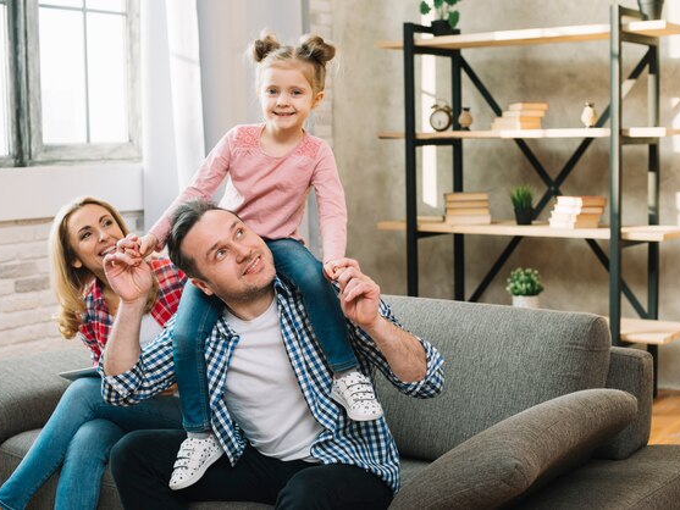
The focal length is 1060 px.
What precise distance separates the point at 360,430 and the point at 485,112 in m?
3.29

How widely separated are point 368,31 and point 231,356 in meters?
3.62

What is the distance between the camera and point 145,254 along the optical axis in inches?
91.8

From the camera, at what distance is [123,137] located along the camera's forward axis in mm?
4657

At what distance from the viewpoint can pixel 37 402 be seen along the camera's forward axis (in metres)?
2.90

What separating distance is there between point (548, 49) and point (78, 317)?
308 cm

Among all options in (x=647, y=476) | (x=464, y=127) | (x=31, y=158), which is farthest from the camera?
(x=464, y=127)

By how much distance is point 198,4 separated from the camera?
447cm

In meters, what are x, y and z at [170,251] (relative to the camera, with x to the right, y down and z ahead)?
(-0.36, -0.01, 2.28)

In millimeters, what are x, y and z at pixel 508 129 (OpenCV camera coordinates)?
(757, -562, 4750)

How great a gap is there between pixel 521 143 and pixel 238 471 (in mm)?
3131

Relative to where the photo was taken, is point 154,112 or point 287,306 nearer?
point 287,306

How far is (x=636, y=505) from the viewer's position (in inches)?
79.1

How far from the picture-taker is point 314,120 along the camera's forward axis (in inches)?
209

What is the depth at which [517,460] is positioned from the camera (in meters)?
1.78

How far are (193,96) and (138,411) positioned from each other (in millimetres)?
2120

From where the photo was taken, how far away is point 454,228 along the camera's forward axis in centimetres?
490

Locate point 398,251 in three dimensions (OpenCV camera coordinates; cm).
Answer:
(31, -2, 568)

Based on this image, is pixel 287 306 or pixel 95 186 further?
pixel 95 186

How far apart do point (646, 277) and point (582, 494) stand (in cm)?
301

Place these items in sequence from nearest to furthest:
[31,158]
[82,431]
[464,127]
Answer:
[82,431] → [31,158] → [464,127]

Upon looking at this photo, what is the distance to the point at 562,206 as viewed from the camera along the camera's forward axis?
466 centimetres

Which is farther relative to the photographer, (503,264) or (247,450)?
(503,264)
